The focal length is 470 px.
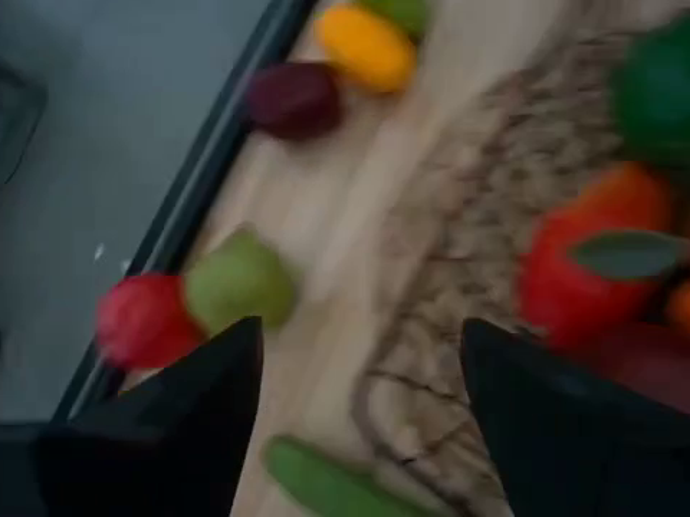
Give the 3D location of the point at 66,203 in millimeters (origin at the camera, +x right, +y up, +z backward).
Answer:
(-1158, 231, -1885)

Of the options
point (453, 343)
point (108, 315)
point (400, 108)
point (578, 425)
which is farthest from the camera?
point (400, 108)

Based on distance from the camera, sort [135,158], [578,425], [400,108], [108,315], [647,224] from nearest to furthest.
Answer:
1. [578,425]
2. [647,224]
3. [108,315]
4. [400,108]
5. [135,158]

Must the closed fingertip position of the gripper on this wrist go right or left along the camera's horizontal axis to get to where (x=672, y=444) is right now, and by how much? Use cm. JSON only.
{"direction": "right", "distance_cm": 3.3}

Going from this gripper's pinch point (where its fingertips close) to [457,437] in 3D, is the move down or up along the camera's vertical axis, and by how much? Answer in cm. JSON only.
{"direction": "down", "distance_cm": 9.3}

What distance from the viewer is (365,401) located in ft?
1.092

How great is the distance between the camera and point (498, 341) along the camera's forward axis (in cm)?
9.2

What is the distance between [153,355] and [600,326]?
29.9 cm

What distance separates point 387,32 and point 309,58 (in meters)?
0.115

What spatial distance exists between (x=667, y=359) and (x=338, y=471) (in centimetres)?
20.3

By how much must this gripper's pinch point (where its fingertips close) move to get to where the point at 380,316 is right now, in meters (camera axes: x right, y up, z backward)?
(0.020, -0.023, -0.235)

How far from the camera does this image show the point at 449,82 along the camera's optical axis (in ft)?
1.274

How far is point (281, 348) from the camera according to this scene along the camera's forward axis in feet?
1.223

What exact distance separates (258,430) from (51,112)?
238.7 centimetres

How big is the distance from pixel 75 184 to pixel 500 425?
2.185 meters

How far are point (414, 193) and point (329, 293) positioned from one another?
4.03 inches

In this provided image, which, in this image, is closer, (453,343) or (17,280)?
(453,343)

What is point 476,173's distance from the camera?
0.341 meters

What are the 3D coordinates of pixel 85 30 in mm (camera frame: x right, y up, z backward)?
(-1308, 1149, -2285)

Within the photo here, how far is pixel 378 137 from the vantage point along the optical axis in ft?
1.308

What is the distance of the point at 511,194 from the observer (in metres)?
0.327

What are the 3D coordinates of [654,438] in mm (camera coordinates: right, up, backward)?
(38, -22, -58)

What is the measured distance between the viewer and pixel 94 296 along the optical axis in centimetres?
165.3

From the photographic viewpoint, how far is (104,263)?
5.537 ft

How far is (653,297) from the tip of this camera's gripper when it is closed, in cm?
17.8

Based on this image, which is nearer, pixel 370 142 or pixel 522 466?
pixel 522 466
